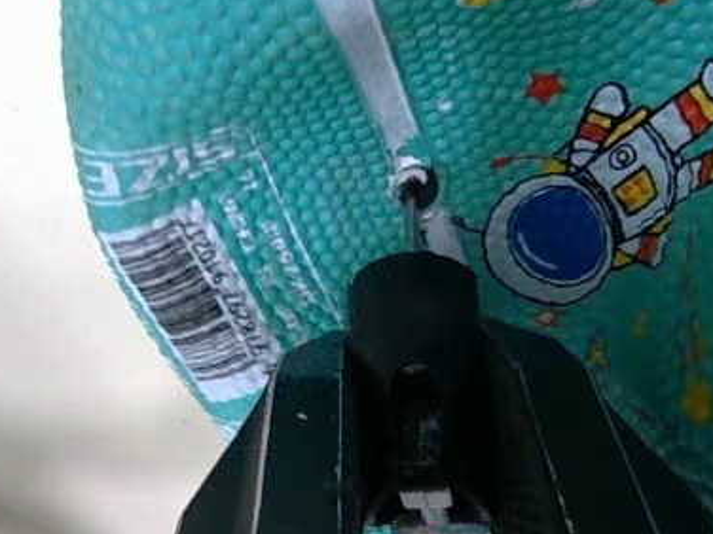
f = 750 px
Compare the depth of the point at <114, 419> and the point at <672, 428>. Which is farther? The point at <114, 419>.
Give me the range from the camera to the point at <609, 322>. 104 mm.
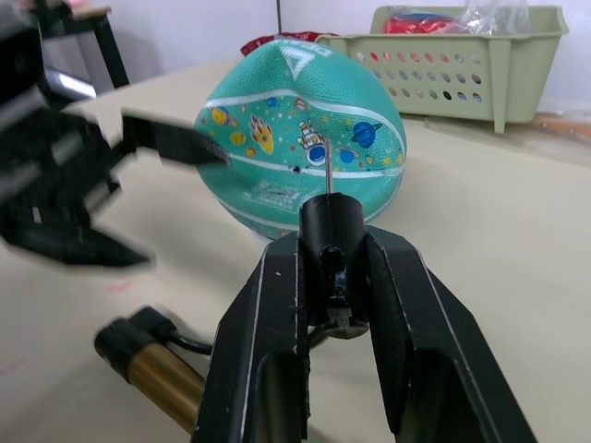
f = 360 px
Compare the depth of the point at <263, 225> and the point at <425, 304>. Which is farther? The point at <263, 225>.
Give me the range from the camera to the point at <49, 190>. 185 mm.
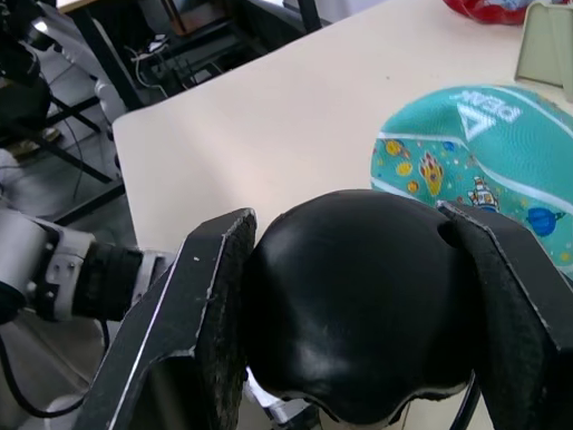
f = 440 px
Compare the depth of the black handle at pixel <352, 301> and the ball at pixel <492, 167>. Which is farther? The ball.
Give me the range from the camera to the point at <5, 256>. 318 mm.
